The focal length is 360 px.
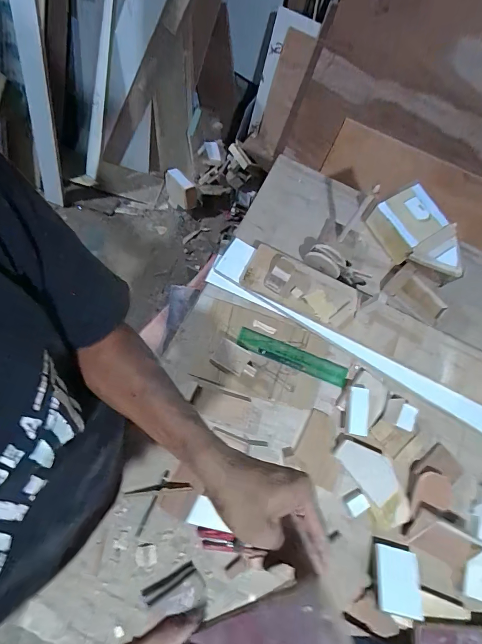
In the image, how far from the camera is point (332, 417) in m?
0.743

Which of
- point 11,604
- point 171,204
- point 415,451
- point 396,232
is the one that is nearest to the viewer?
point 11,604

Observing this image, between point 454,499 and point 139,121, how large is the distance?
63.51 inches

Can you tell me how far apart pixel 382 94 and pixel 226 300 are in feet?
3.000

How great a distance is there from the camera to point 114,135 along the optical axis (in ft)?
5.129

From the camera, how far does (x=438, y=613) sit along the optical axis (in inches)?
25.39

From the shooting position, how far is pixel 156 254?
1559mm

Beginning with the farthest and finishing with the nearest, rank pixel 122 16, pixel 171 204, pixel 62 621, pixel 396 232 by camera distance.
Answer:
pixel 171 204
pixel 122 16
pixel 396 232
pixel 62 621

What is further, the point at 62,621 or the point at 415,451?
the point at 415,451

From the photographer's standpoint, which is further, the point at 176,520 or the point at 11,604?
the point at 176,520

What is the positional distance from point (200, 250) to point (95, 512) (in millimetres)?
1216

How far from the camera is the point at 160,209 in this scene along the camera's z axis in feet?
5.112

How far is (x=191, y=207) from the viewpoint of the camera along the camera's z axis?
154.4 centimetres

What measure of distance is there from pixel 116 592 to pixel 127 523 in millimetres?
106

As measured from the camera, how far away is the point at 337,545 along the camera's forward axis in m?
0.671

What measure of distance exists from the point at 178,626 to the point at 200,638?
0.065ft

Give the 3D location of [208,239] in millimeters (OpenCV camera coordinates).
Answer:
(-144, -366, 1589)

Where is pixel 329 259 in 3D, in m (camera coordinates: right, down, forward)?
(0.192, -0.135, 0.773)

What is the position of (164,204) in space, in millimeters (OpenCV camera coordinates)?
(-334, -511, 1559)

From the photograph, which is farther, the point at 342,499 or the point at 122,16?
the point at 122,16

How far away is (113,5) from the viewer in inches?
44.29

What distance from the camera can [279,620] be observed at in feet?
0.874

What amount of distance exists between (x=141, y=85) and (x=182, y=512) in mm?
1465
